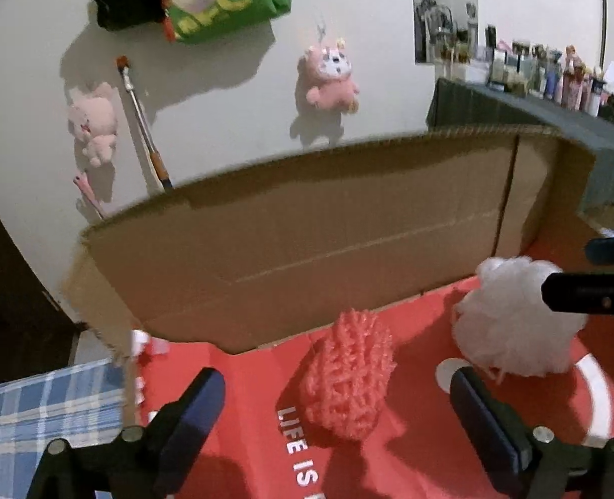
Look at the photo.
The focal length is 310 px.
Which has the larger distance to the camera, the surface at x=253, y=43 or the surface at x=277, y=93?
Probably the surface at x=277, y=93.
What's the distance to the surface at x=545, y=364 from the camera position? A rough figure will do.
Around 0.14 m.
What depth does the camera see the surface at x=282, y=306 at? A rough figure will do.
Close to 0.21 m.
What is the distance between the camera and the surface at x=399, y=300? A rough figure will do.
0.24 m.
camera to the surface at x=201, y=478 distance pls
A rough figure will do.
It's about 0.13 m away.
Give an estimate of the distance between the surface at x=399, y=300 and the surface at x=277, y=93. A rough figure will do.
About 0.90 m apart.
